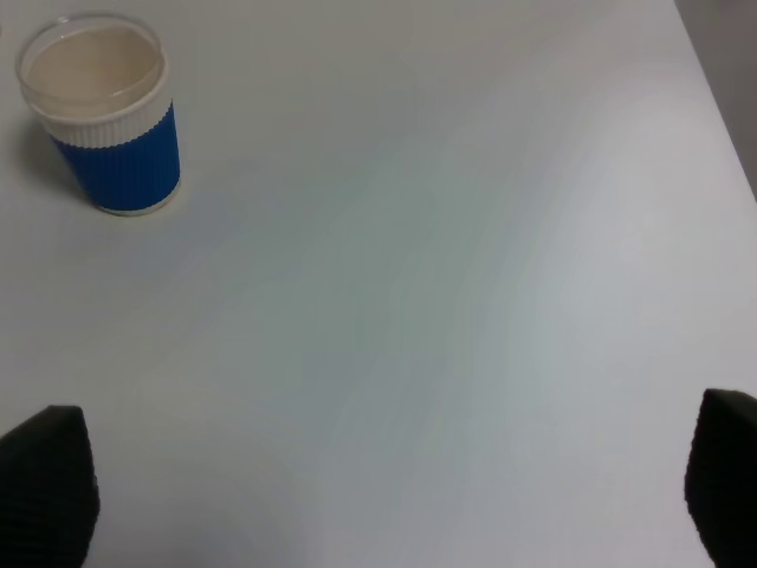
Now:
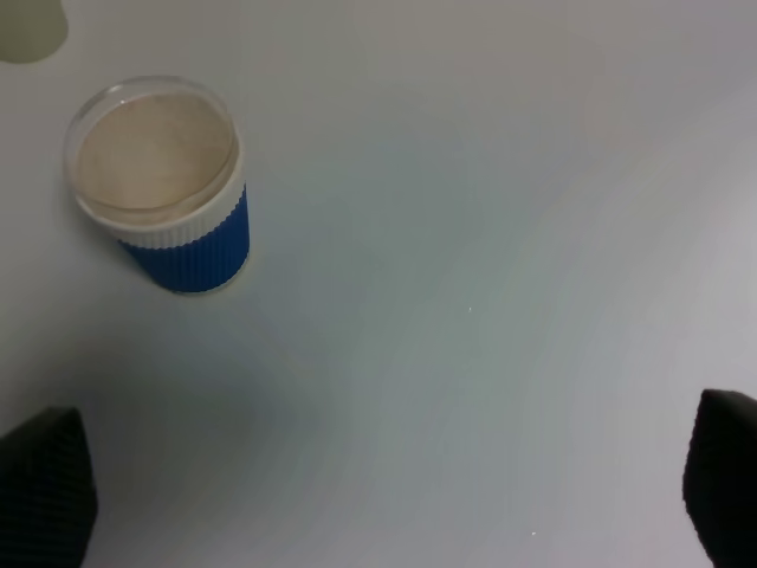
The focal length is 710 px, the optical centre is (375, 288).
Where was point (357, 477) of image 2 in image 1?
[292, 334]
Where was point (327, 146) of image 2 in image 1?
[242, 97]
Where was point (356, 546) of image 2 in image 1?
[295, 384]
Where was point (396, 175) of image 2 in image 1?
[305, 115]
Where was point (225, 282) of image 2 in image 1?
[160, 201]
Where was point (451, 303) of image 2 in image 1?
[360, 203]
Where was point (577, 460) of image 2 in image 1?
[476, 305]
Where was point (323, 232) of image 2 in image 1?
[245, 160]
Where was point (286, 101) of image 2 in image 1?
[204, 67]
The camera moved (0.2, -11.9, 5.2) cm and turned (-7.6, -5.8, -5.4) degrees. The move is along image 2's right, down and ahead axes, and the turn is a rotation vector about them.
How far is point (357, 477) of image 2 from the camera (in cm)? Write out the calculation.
In image 1: (292, 334)
Lens distortion: small
Without the rotation = (292, 334) rotated by (7.6, 5.8, 5.4) degrees = (365, 235)
Shift in y = 235 - 477 = -242 px
Pixels from centre = 235 - 288 = -53 px
Depth = (focal length * move down - pixels from centre * move ahead) / shift = (710 * (-11.9) - (-53) * 5.2) / (-242) = (-8449 - (-275.6)) / (-242) = -8173.4 / (-242) = 33.8 cm
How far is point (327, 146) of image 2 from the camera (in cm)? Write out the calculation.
In image 1: (242, 97)
Lens distortion: small
Without the rotation = (242, 97) rotated by (7.6, 5.8, 5.4) degrees = (334, -14)
Shift in y = -14 - 146 = -160 px
Pixels from centre = -14 - 288 = -302 px
Depth = (focal length * move down - pixels from centre * move ahead) / shift = (710 * (-11.9) - (-302) * 5.2) / (-160) = (-8449 - (-1570.4)) / (-160) = -6878.6 / (-160) = 43.0 cm
